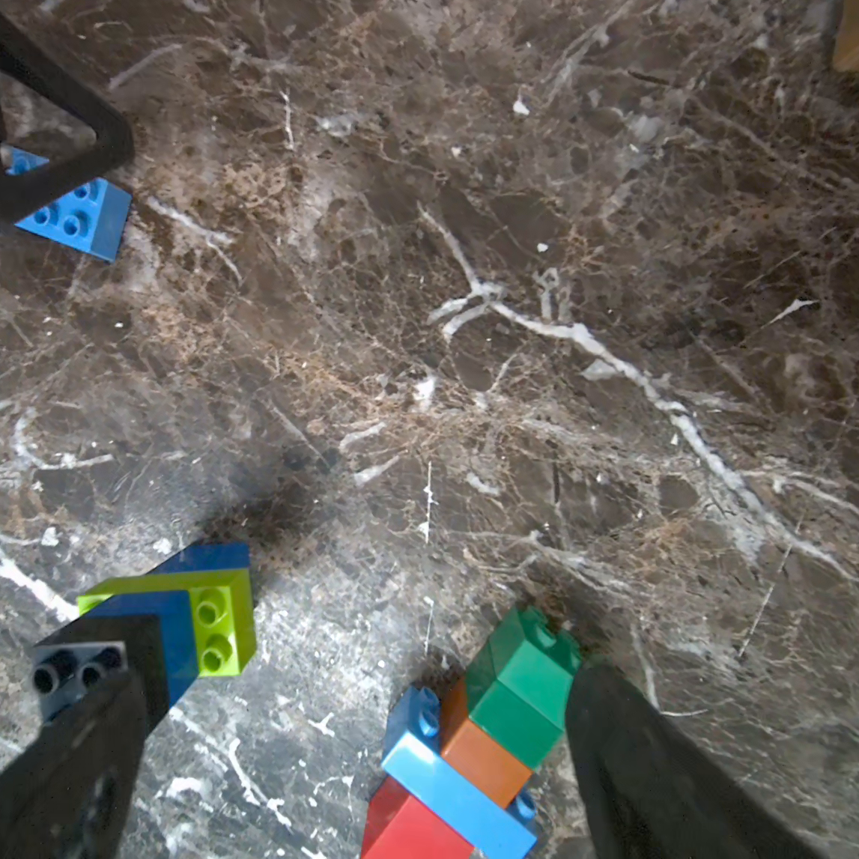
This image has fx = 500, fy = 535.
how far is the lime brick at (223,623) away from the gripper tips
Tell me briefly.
About 4.3 inches.
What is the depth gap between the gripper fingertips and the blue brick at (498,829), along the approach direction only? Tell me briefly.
About 1.9 inches, forward only.
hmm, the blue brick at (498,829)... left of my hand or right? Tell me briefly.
Hmm, right.
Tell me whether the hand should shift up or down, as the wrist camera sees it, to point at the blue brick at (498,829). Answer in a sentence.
It's down.
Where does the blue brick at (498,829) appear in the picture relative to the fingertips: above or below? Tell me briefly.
The blue brick at (498,829) appears below the fingertips in the picture.
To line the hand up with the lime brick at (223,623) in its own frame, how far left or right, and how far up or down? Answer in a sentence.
Go 2.0 inches left and 2.5 inches down.
